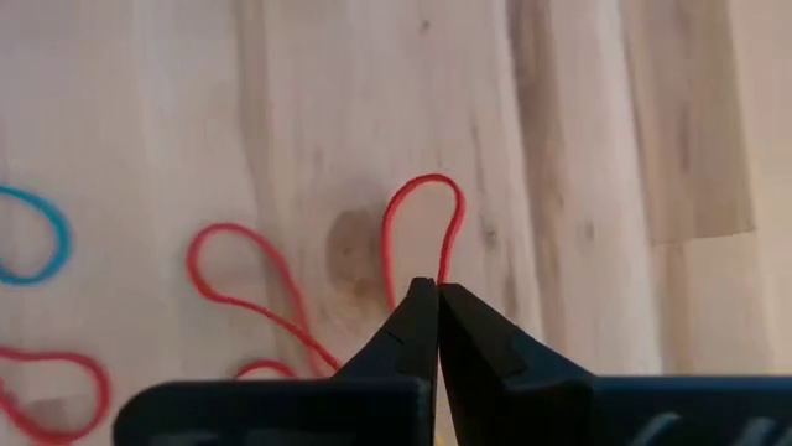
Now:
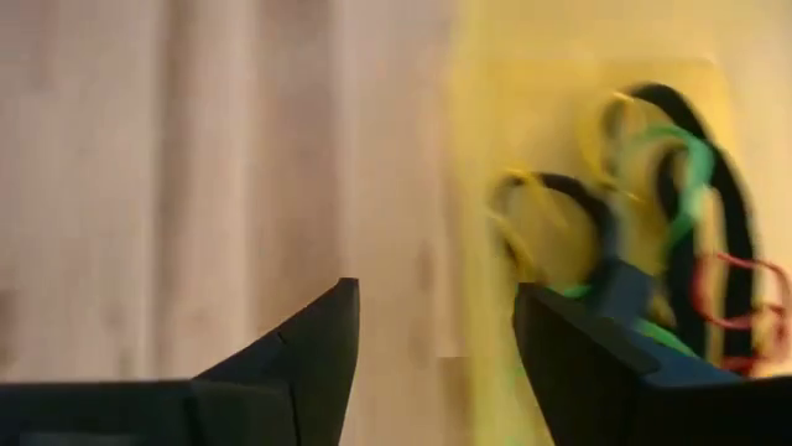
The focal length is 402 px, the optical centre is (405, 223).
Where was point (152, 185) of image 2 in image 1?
[513, 63]
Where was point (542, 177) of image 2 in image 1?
out of view
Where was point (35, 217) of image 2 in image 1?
[381, 110]
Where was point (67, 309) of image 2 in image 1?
[437, 223]
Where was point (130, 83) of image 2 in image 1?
out of view
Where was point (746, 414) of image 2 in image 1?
on the gripper
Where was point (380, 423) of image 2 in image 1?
out of view
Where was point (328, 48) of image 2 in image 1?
out of view
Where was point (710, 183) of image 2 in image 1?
out of view
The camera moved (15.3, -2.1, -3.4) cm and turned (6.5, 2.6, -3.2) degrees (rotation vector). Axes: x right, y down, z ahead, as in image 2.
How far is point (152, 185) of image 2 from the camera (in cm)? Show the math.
Match in image 1: (513, 63)
Lens distortion: small
With the camera's turn undone = (513, 63) rotated by (-6.5, -2.6, 3.2) degrees = (497, 121)
Parallax in x = 497 - 152 = 345 px
Pixels from centre = 497 - 405 = 92 px
Depth = (focal length × move right - pixels from centre × move ahead) / parallax = (402 × 15.3 - 92 × (-3.4)) / 345 = (6150.6 - (-312.8)) / 345 = 6463.4 / 345 = 18.7 cm
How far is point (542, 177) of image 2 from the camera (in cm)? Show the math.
Match in image 1: out of view, so can't triangulate
Depth ≈ 20.6 cm
